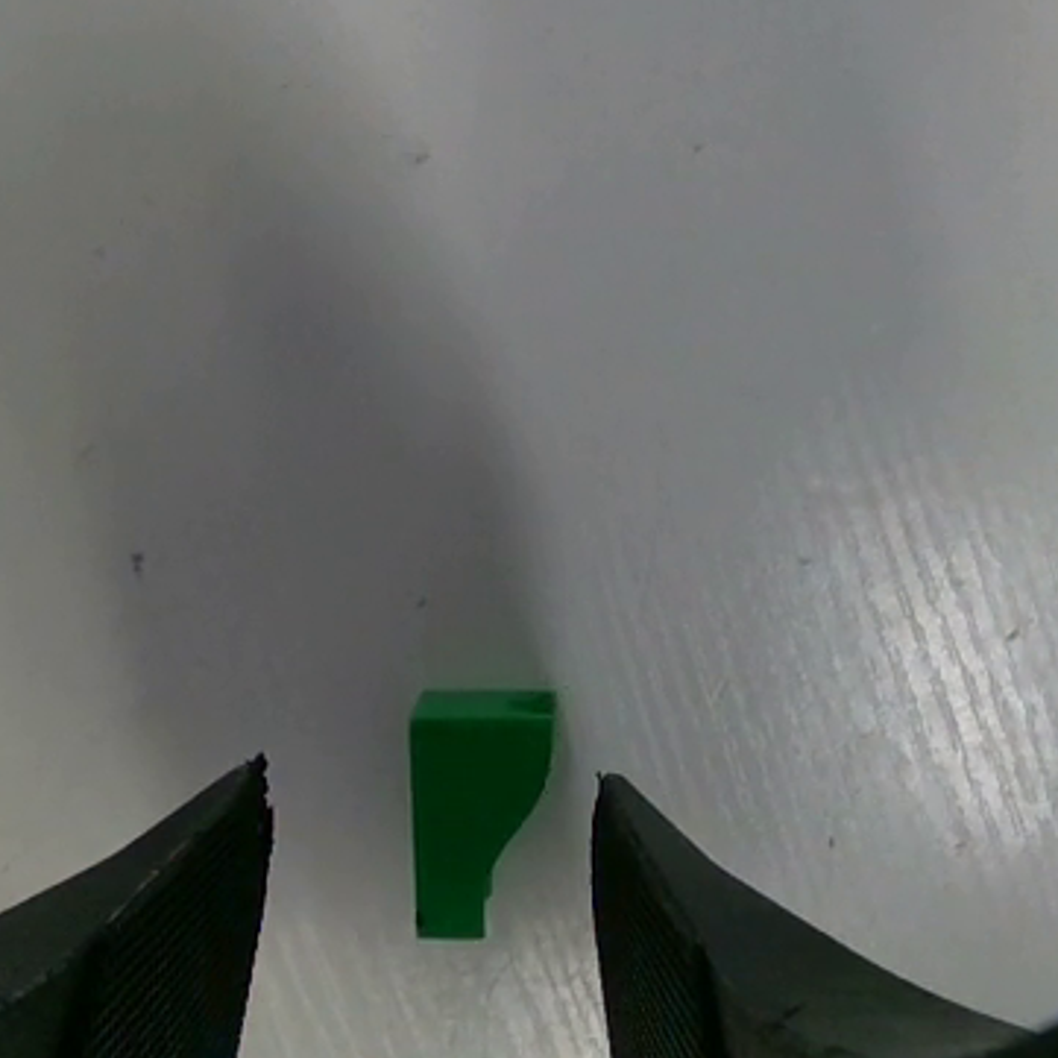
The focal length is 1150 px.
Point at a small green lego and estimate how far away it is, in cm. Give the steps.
Pixel: (482, 798)
Opposite edges: (411, 814), (529, 814)
Size in the image = 529 - 411 = 118 px
True size ~ 1.6 cm
Depth = focal length * true size / size in the image = 1150 * 1.6 / 118 = 15.6 cm
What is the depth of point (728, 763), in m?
0.165
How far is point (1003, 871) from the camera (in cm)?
16.5
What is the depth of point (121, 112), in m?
0.153
